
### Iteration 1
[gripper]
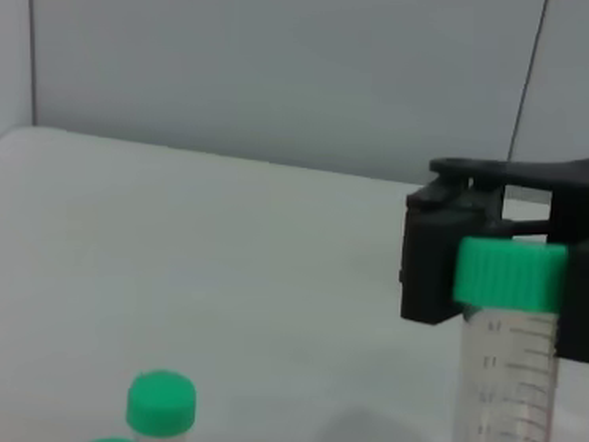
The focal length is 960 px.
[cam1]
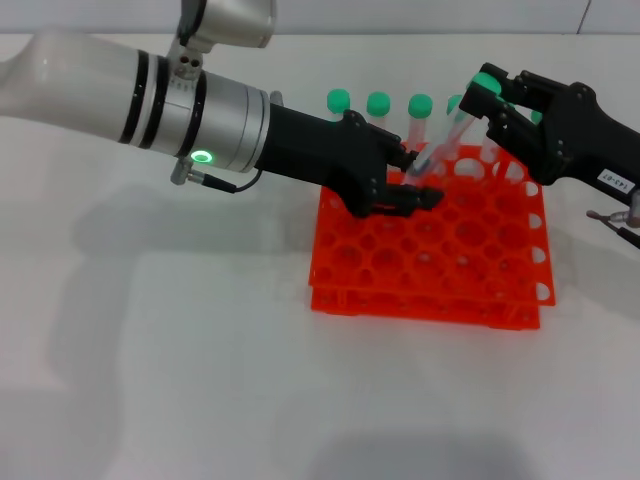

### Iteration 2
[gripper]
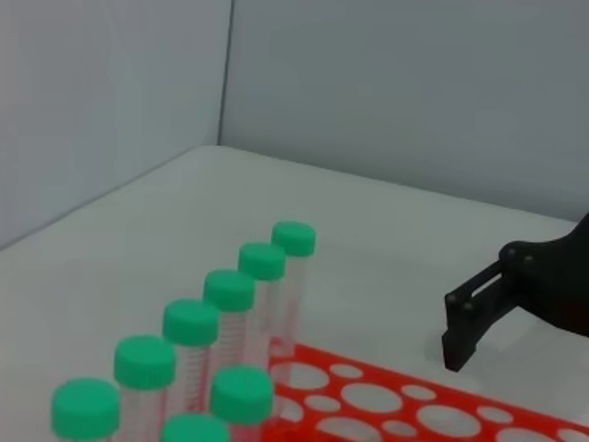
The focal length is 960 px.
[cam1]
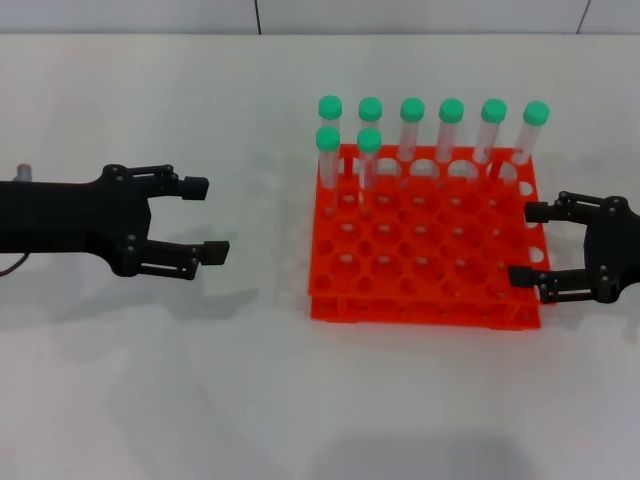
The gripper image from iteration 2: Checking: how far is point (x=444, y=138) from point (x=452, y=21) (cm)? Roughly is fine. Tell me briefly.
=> About 11 cm, straight-line.
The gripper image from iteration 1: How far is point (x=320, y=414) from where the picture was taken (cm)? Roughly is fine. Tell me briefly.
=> 47 cm from the camera.
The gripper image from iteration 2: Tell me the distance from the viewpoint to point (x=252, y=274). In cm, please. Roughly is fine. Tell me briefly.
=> Maybe 42 cm.
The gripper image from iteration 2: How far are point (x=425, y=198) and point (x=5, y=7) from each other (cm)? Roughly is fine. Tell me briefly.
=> Looks like 44 cm.
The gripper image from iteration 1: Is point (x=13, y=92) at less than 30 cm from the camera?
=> no
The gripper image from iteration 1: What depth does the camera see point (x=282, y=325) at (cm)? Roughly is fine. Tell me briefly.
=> About 54 cm.
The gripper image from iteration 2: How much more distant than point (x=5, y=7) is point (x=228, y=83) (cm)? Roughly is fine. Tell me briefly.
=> Just about 36 cm.
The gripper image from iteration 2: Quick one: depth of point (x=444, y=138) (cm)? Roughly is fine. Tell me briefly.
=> 92 cm.
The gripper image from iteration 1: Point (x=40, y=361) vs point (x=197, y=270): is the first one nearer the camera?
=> yes
